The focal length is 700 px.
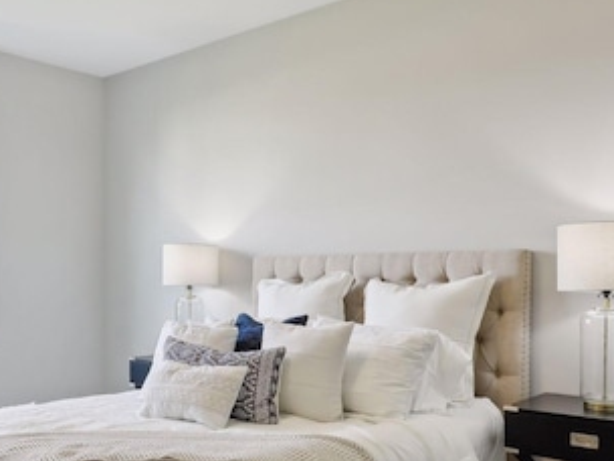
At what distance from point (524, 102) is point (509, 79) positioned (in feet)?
0.43

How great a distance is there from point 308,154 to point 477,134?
1010mm

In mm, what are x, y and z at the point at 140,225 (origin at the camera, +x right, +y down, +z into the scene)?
(-1220, -33, 5057)

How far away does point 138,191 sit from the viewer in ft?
16.7

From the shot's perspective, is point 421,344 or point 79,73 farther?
point 79,73

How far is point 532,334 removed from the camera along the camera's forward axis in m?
3.28

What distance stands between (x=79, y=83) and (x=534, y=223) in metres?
3.47

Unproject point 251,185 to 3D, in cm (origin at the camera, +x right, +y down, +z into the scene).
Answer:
(-36, -27, 441)

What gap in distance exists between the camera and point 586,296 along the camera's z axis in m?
3.16

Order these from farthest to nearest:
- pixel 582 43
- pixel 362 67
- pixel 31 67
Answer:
1. pixel 31 67
2. pixel 362 67
3. pixel 582 43

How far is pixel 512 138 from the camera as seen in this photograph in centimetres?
342

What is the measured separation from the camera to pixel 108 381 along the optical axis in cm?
518

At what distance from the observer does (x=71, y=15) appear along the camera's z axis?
4112 millimetres

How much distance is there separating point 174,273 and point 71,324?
1260 millimetres

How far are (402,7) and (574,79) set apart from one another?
0.99 m

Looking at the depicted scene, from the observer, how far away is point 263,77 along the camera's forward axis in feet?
14.4

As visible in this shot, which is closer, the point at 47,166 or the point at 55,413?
the point at 55,413

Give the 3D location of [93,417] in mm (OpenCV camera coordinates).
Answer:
(-825, 722, 2595)

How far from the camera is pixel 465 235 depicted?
139 inches

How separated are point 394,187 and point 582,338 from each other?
119cm

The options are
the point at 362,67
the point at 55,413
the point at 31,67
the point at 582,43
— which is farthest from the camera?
the point at 31,67

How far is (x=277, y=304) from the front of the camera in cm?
373

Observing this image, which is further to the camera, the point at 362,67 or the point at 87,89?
the point at 87,89
